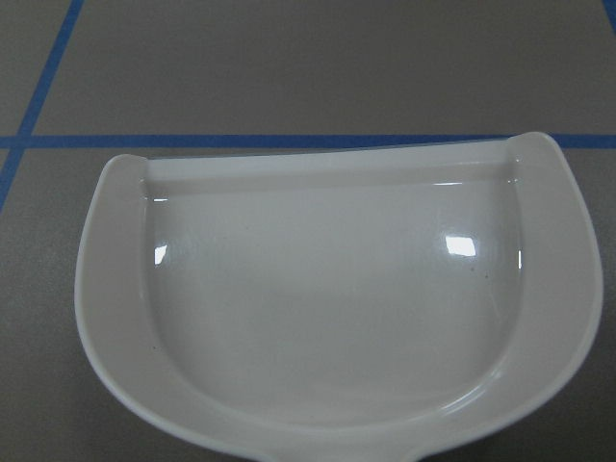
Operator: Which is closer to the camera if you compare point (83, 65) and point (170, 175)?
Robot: point (170, 175)
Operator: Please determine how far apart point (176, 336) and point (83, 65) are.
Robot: 0.216 meters
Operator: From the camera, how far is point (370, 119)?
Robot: 0.280 meters
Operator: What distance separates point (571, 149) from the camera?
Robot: 0.262 meters
